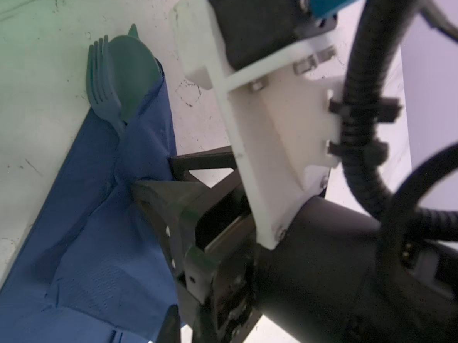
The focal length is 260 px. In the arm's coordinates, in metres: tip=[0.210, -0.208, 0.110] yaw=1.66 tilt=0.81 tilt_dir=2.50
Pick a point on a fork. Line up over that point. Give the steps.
Fork: pixel (98, 79)
Spot straight below the gripper: (106, 270)
Error right in the picture: about -0.011 m
Error up in the picture: about 0.114 m
Picture right, in the arm's axes = (cos(yaw), sin(yaw)) = (cos(1.66), sin(1.66)) = (-0.089, 0.996)
Picture up, in the arm's axes = (-sin(yaw), cos(yaw)) = (-0.996, -0.089)
Move = error right * picture right + error up * picture up = -0.011 * (-0.089, 0.996) + 0.114 * (-0.996, -0.089) = (-0.113, -0.021) m
Goal = tip + move = (0.210, -0.208) + (-0.113, -0.021) = (0.097, -0.229) m
Length of the move = sqrt((-0.113)^2 + (-0.021)^2) = 0.115 m
Lined up before the move (within 0.02 m)? 0.115 >= 0.02, so no
